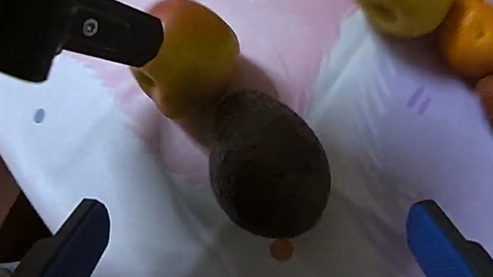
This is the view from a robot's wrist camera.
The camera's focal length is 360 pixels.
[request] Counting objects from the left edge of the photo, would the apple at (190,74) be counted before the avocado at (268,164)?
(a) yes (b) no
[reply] a
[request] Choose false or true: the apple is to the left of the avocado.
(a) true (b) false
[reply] a
